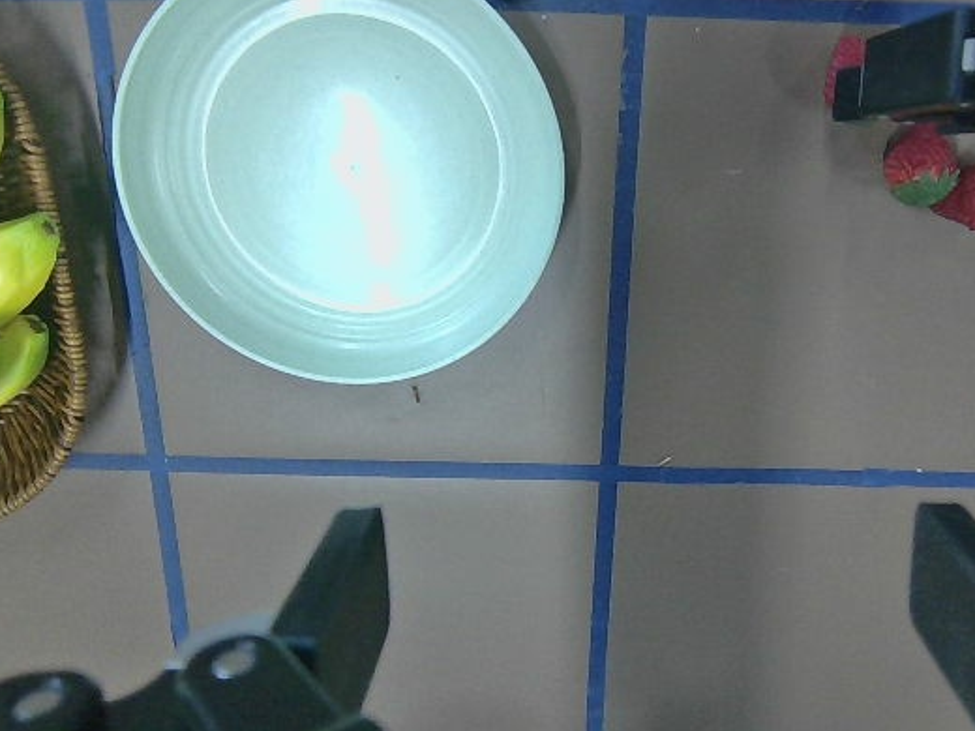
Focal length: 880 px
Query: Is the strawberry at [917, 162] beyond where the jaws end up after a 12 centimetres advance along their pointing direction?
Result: yes
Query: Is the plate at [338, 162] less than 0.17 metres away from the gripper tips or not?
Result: no
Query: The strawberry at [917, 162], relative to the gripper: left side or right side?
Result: right
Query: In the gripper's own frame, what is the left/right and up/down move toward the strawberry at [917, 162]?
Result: right: 13.0 centimetres and up: 5.5 centimetres
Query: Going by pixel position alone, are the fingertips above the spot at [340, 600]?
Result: yes
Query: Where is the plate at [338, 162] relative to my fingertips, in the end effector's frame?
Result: left: 13.0 centimetres, up: 5.5 centimetres and forward: 25.6 centimetres
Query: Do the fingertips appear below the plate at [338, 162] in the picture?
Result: yes
